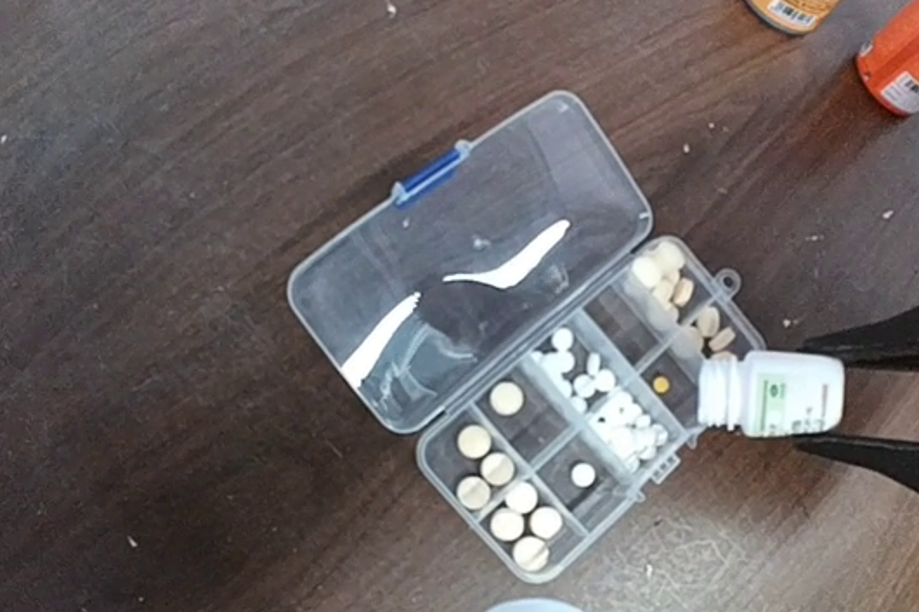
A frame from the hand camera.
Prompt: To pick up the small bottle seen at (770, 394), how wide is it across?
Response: I'd put it at 2.6cm.

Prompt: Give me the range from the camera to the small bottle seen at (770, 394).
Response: Maybe 17.0cm.

